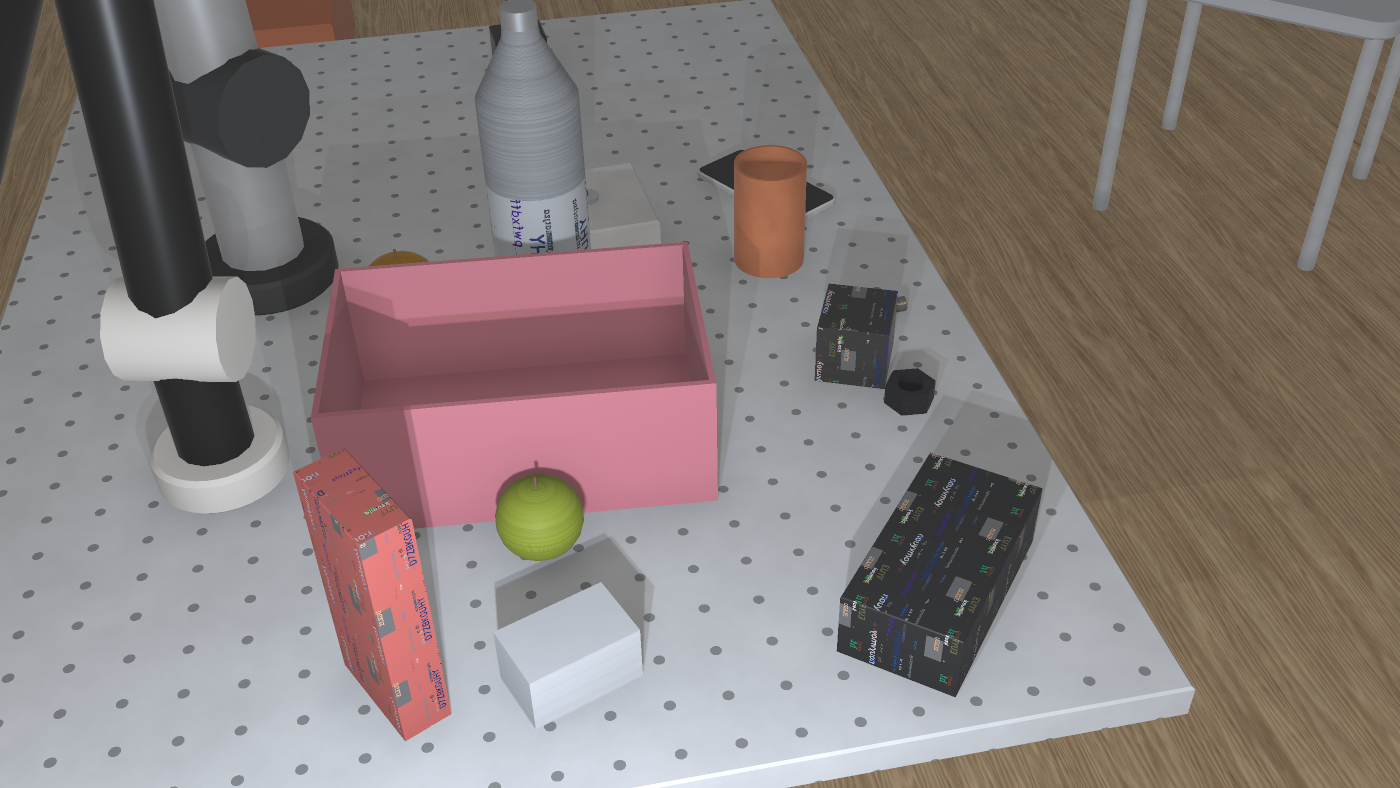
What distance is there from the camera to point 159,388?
105.9 centimetres

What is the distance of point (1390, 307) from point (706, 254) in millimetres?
1500

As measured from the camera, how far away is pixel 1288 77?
3021 mm

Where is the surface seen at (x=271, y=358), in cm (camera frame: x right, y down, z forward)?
(-39.5, -3.3, 126.8)

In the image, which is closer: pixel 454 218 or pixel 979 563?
pixel 979 563

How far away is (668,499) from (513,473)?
127 mm

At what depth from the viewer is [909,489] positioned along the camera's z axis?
1.031m

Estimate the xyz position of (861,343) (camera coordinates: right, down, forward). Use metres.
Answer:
(0.140, -0.044, 1.191)

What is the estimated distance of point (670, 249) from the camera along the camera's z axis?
1186 mm

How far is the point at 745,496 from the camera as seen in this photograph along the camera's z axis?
3.647ft

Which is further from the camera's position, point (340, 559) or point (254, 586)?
point (254, 586)

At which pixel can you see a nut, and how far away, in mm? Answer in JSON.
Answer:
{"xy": [909, 391], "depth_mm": 1181}

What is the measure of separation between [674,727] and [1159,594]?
43.28 inches

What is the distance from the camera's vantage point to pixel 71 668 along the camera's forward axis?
3.225 feet

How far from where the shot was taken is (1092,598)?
101.9 centimetres

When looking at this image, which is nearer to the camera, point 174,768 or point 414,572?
point 414,572

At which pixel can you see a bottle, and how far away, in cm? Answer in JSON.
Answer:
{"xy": [531, 142], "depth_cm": 114.5}

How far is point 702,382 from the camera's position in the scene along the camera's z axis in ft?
3.394

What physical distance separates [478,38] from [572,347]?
0.735 m
